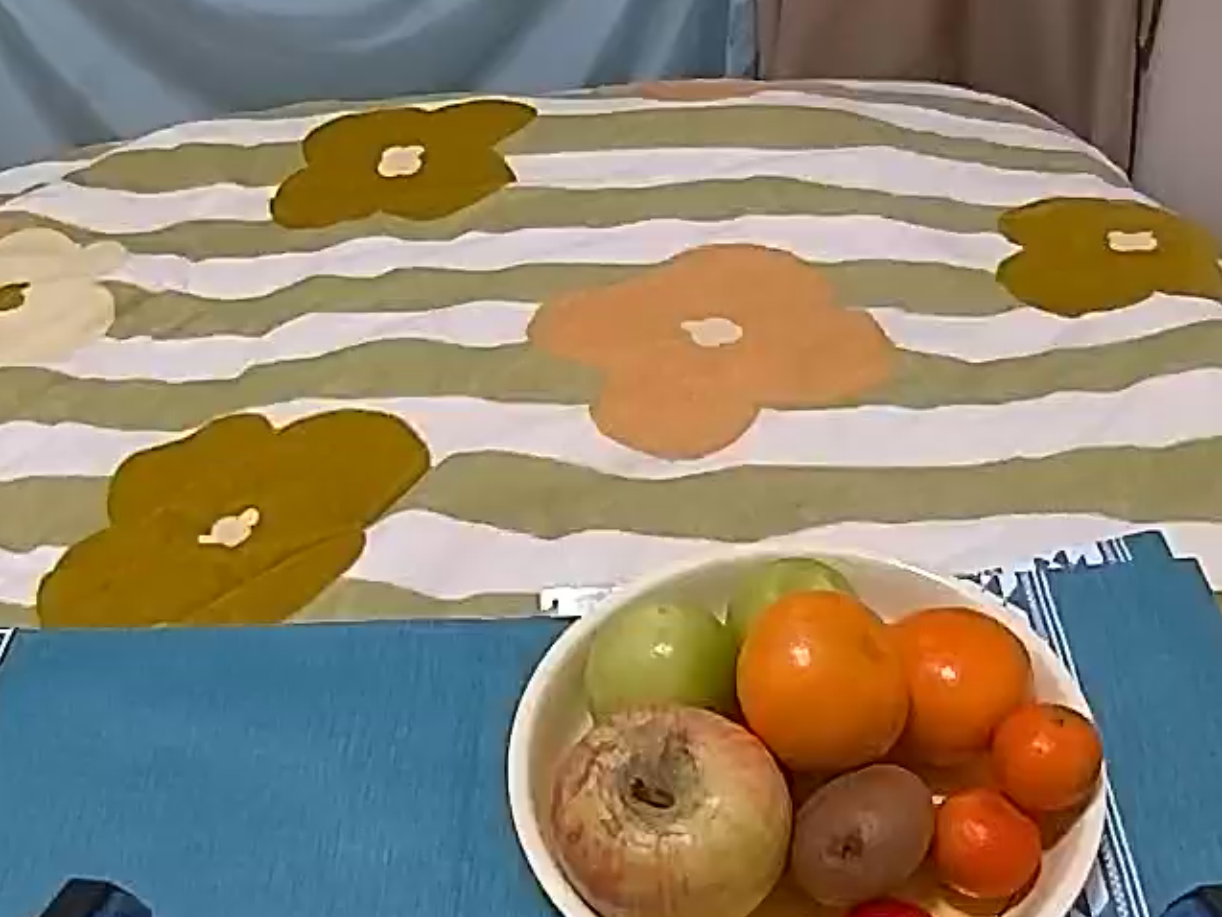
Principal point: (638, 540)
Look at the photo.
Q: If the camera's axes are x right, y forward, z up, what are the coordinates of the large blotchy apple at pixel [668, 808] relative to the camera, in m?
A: (0.006, 0.336, -0.071)
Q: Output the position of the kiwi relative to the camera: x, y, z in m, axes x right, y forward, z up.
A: (0.061, 0.326, -0.077)
